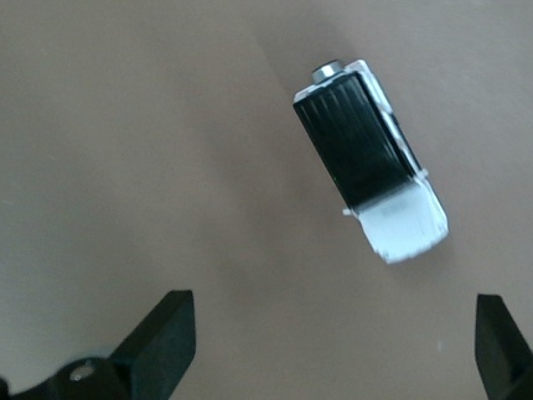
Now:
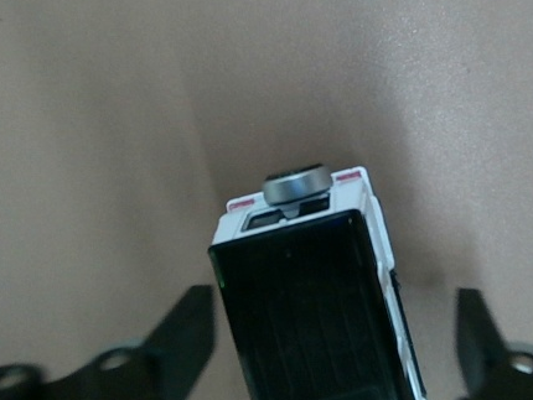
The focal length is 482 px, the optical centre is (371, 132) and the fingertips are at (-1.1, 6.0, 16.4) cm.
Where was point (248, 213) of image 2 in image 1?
[307, 94]
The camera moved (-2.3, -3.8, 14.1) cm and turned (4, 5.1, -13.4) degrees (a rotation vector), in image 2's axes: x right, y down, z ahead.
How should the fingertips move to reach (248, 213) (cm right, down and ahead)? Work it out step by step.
Match in image 1: (307, 94)
Lens distortion: small
With the camera's turn undone = (307, 94) rotated by (-4, -5.1, 13.4) degrees = (270, 108)
Parallax in y = 108 - 213 = -105 px
Pixels from centre = 108 - 132 = -24 px
Depth = (focal length × move down - pixels from centre × move ahead) / parallax = (482 × (-3.8) - (-24) × 14.1) / (-105) = (-1831.6 - (-338.4)) / (-105) = -1493.2 / (-105) = 14.2 cm
Right of the camera = (x - centre x) × depth / focal length = (248 - 371) × 14.2 / 482 = -3.6 cm
Down from the camera = (y - centre y) × depth / focal length = (213 - 132) × 14.2 / 482 = 2.4 cm
Offset = (right, down, depth) - fingertips = (-3.6, 2.4, 14.2) - (-1.1, 6.0, 16.4) = (-2.5, -3.6, -2.2) cm
If I closed now, would that point be between the fingertips? no
